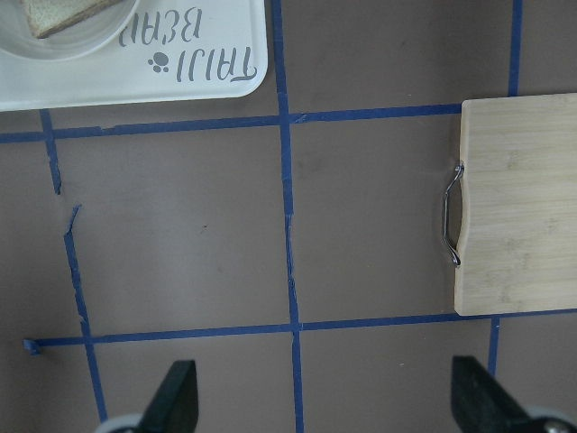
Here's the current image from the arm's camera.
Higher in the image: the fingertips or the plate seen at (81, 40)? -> the plate seen at (81, 40)
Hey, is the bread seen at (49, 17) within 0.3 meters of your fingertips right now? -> no
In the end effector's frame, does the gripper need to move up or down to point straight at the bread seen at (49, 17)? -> up
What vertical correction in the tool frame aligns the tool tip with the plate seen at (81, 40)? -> up: 0.202 meters
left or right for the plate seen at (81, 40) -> left
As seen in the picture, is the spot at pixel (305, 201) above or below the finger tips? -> above
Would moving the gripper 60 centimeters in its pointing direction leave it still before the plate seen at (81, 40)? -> no
